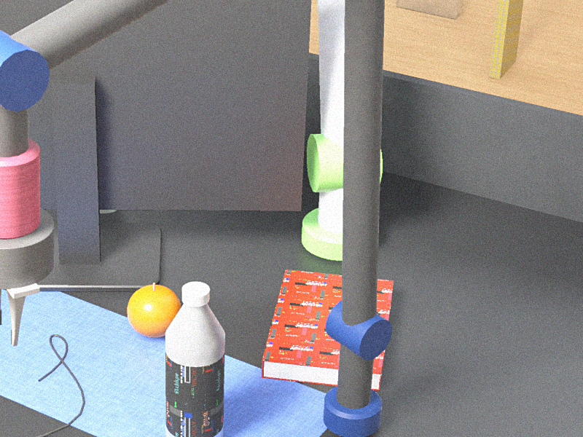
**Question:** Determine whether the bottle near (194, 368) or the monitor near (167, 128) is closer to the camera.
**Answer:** the bottle

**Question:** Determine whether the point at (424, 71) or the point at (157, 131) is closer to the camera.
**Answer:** the point at (157, 131)

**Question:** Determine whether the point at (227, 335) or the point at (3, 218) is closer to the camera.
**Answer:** the point at (3, 218)

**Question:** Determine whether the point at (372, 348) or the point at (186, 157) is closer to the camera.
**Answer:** the point at (372, 348)

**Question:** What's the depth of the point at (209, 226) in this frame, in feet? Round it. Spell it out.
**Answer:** seven feet

